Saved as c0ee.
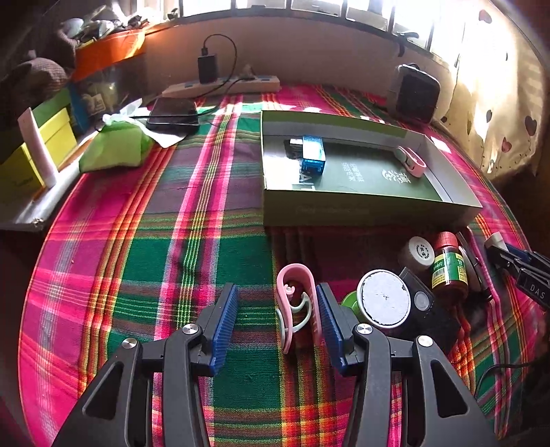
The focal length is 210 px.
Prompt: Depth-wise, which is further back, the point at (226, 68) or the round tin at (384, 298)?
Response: point at (226, 68)

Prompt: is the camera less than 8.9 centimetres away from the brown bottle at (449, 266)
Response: no

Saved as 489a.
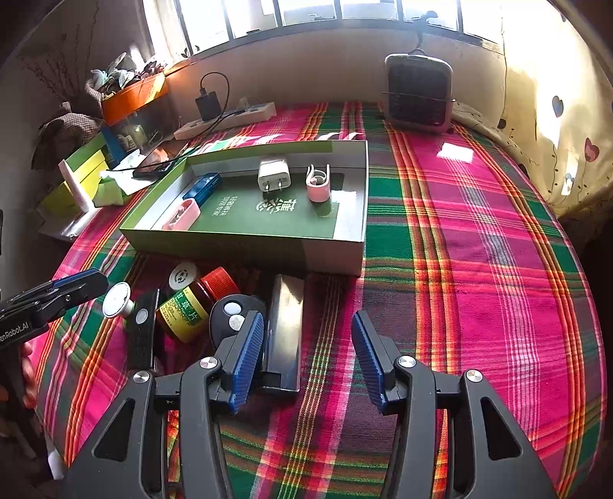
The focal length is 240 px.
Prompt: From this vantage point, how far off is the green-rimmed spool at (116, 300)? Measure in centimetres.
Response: 14.1

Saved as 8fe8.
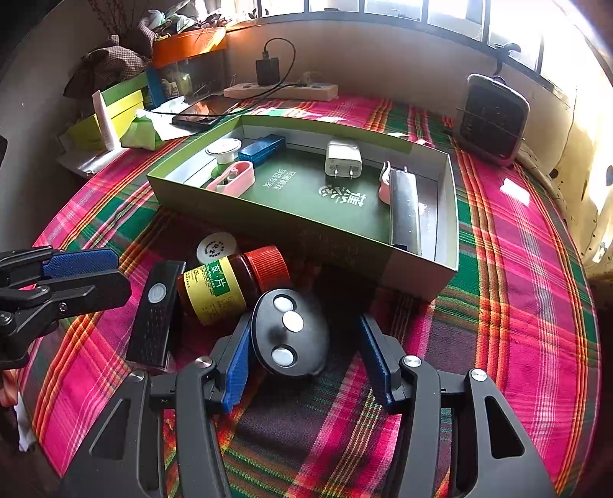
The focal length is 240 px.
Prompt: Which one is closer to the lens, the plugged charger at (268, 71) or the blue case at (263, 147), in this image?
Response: blue case

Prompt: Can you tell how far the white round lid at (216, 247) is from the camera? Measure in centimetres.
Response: 13.7

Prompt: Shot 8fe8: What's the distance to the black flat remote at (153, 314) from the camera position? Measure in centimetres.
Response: 10.5

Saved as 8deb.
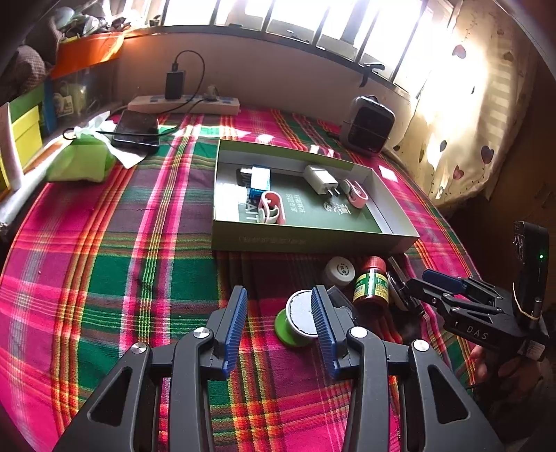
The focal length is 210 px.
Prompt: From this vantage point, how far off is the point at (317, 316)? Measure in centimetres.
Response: 9.9

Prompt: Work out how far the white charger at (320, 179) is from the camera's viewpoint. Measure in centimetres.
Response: 26.7

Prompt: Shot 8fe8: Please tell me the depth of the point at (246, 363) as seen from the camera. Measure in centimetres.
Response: 9.1

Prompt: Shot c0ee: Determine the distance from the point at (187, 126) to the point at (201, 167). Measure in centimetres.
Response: 8.9

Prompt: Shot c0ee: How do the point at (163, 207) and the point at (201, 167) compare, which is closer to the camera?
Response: point at (163, 207)

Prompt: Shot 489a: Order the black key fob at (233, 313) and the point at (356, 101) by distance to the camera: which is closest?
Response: black key fob at (233, 313)

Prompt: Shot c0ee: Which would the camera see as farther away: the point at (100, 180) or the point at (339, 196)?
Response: point at (100, 180)

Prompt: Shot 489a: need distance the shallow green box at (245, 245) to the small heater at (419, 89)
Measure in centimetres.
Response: 34.4

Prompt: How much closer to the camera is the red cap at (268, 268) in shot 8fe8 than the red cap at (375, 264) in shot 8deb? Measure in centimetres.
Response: 6.4

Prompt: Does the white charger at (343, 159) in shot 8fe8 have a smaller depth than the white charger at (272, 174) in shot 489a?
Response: yes

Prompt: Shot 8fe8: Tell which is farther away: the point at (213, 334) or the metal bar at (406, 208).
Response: metal bar at (406, 208)

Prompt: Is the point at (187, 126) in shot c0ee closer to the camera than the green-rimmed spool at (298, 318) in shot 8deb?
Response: no

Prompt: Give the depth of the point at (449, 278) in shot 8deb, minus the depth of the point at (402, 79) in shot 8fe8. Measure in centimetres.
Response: -19.5

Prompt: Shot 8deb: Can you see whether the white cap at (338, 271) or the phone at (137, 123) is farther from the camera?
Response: phone

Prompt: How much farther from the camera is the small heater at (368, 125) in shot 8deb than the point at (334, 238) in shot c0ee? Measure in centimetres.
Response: 25.3

